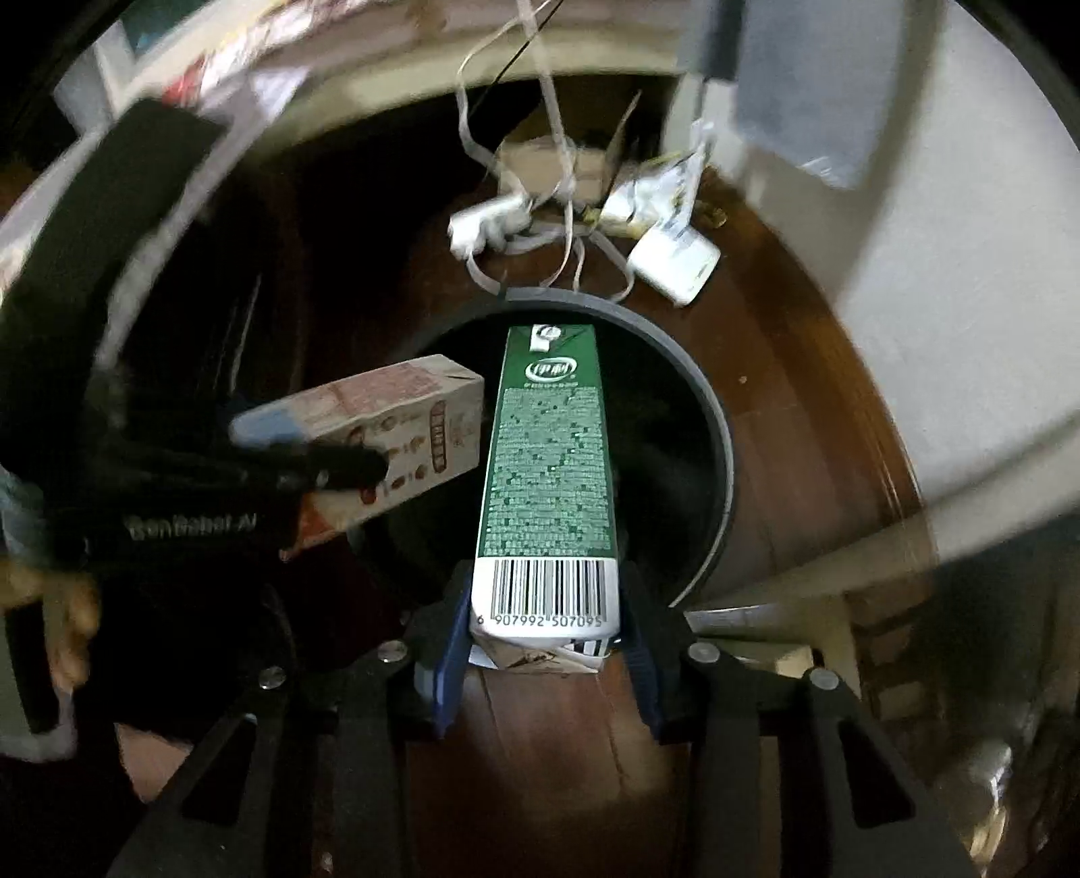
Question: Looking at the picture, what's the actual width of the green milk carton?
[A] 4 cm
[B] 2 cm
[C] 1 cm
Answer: [A] 4 cm

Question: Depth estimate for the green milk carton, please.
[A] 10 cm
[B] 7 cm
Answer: [A] 10 cm

